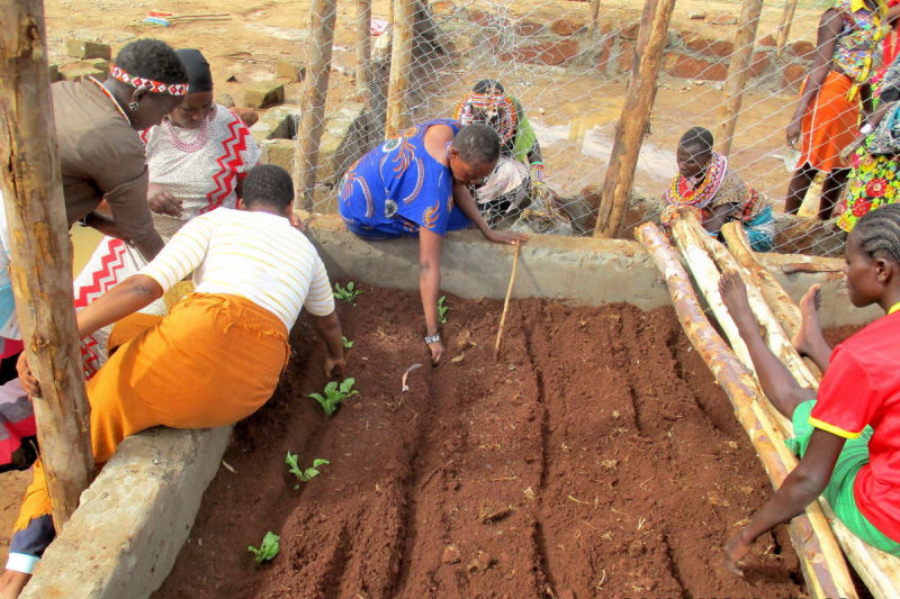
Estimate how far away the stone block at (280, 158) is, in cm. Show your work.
Edges: (260, 155), (293, 155)
Physical size ≈ 26.0 cm
Size in the image = 293 − 260 = 33 px
Focal length ≈ 730 px
Depth = focal length × physical size / size in the image = 730 × 26.0 / 33 = 575.2 cm
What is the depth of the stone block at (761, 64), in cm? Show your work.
Edges: (760, 51), (760, 76)
Physical size ≈ 33.6 cm
Size in the image = 76 − 51 = 25 px
Depth = focal length × physical size / size in the image = 730 × 33.6 / 25 = 981.1 cm
